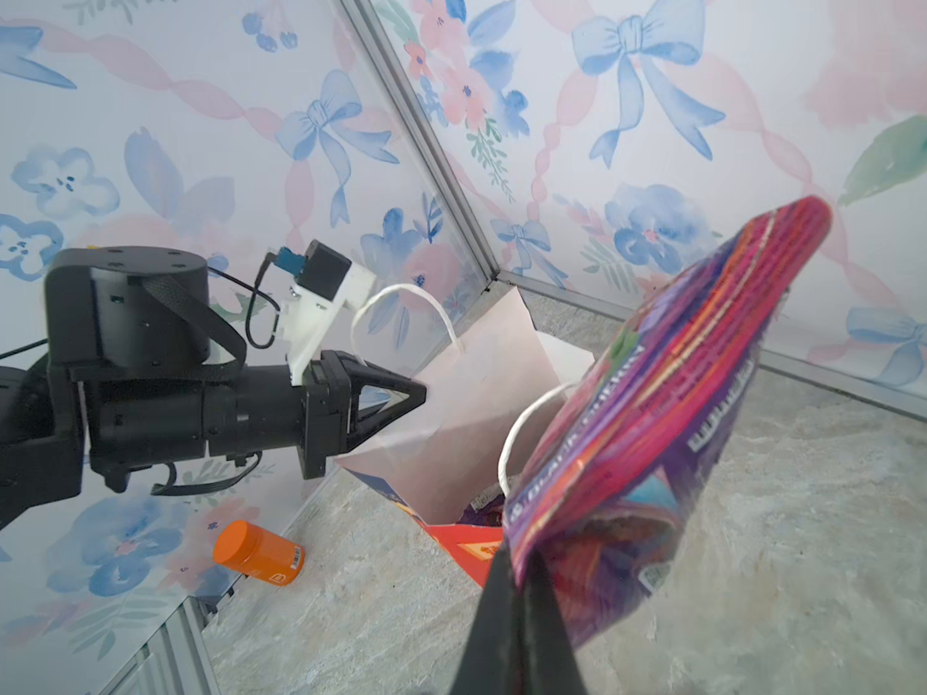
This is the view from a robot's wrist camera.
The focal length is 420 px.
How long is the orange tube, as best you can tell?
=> 11.6 centimeters.
